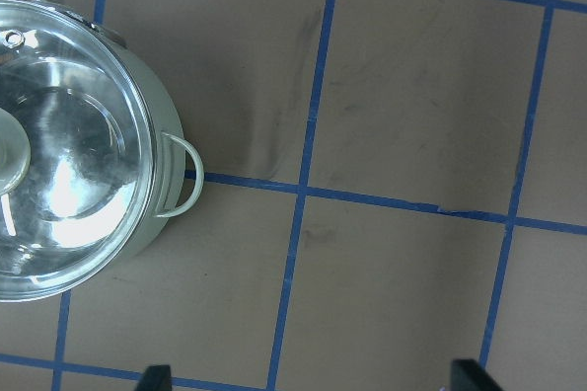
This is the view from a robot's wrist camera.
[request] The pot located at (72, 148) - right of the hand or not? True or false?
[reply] false
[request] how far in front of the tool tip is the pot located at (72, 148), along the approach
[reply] Approx. 217 mm.
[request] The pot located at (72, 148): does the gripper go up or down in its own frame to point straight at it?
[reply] Up.
